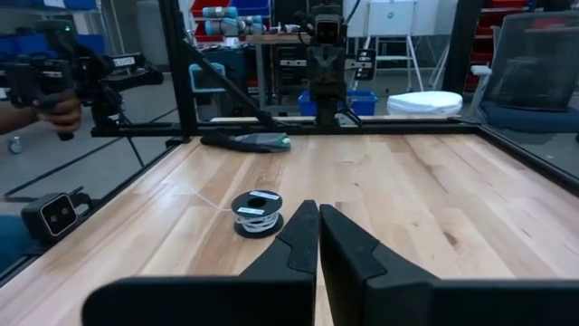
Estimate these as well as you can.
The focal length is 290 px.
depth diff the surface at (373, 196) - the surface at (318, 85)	-23.5 cm
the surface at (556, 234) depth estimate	35.7 cm
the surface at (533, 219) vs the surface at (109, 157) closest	the surface at (533, 219)
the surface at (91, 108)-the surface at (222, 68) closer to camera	the surface at (91, 108)
